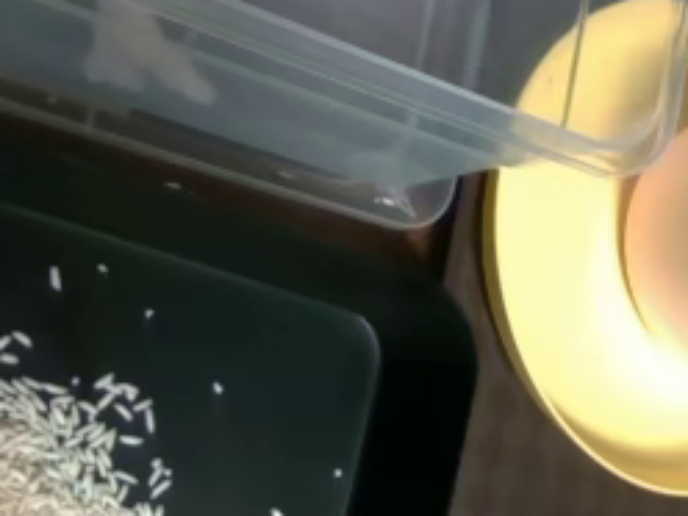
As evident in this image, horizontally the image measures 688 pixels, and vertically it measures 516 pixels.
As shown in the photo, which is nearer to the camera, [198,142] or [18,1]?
[18,1]

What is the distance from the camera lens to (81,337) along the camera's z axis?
252 millimetres

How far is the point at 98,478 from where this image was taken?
25.0 cm

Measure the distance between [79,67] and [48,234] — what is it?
47mm

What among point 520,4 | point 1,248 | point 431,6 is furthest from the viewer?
point 431,6

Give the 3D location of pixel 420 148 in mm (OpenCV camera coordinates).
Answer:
(20, -29, 247)

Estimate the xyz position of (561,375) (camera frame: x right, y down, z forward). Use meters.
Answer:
(0.077, 0.042, 0.325)

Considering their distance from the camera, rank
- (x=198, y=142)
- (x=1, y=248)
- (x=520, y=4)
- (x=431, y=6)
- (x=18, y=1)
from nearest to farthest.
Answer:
1. (x=18, y=1)
2. (x=1, y=248)
3. (x=198, y=142)
4. (x=520, y=4)
5. (x=431, y=6)

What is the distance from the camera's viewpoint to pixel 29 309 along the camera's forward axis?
246 millimetres

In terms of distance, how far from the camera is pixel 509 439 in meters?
0.32

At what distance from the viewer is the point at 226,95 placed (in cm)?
24.0

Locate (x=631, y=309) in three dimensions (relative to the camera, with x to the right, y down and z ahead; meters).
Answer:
(0.102, 0.019, 0.329)

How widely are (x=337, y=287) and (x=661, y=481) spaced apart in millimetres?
146

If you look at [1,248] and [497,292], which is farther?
[497,292]

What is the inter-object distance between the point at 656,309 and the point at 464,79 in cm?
10.6

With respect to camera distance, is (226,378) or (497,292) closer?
(226,378)

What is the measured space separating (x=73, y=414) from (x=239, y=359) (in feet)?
0.17

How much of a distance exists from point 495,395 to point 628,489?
0.238ft

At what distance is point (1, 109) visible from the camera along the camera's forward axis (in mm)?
239

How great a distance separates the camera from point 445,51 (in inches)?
12.34

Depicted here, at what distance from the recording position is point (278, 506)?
0.28 m

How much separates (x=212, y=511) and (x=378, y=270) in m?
0.09

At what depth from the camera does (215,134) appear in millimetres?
267
